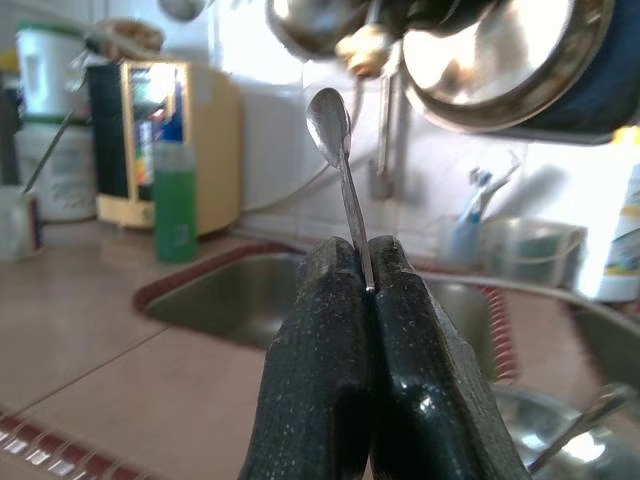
- sensor-to-point (451, 219) distance: 63.2 cm
- point (475, 192) camera range: 57.8 cm
- point (512, 103) vs point (325, 262) farther: point (512, 103)
